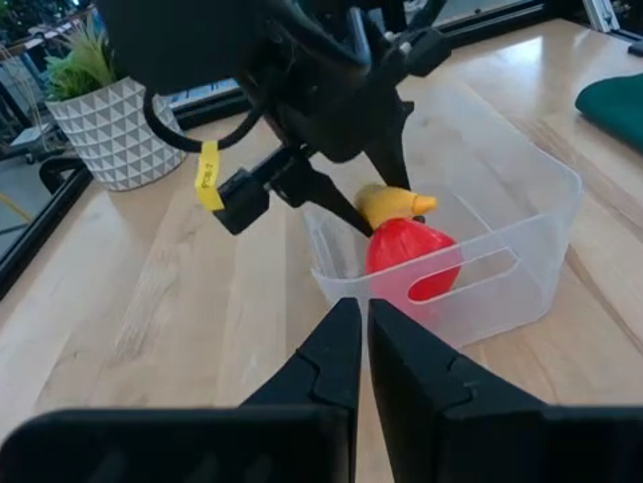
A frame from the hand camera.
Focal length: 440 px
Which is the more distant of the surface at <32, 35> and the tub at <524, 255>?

The surface at <32, 35>.

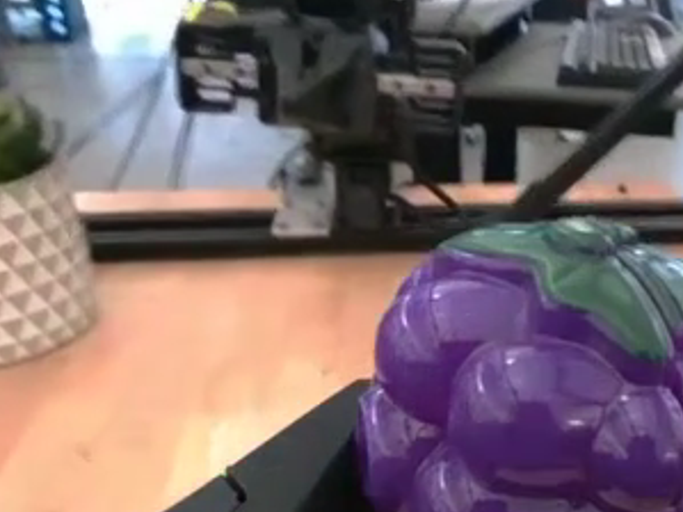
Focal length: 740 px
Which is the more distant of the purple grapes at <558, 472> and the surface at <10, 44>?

The surface at <10, 44>.

